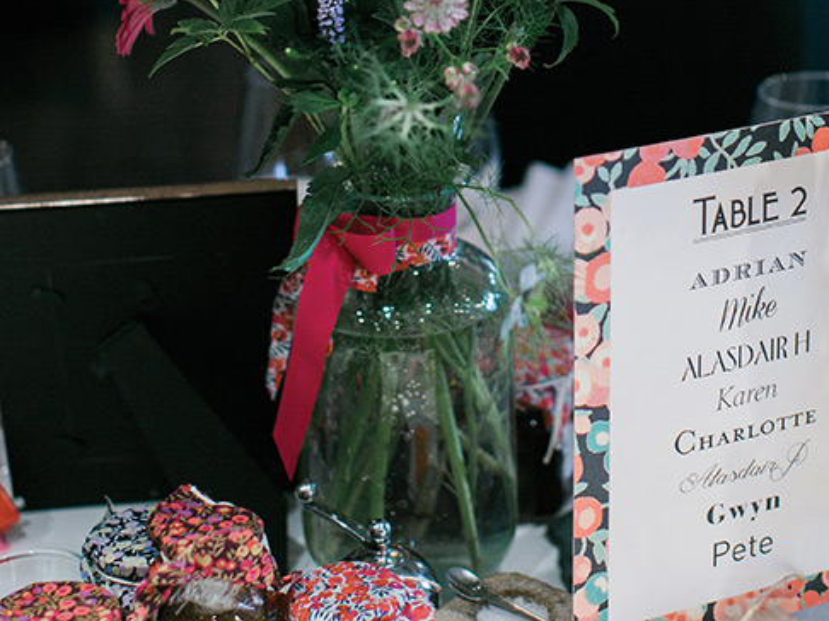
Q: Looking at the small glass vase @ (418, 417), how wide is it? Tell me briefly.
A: 8.1 centimetres
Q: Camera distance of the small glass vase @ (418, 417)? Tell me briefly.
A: Estimated at 104.2 centimetres.
